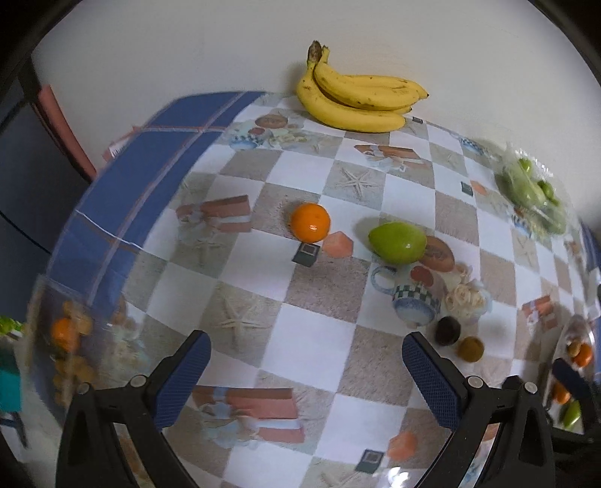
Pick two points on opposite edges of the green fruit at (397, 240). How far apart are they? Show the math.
Actual span ~ 4.1 cm
Opposite edges: (395, 220), (400, 265)
Span in pixels = sqrt((400 - 395)**2 + (265 - 220)**2) = 45 px
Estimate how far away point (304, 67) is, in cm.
31.1
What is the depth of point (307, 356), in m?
0.184
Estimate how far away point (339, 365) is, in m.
0.180
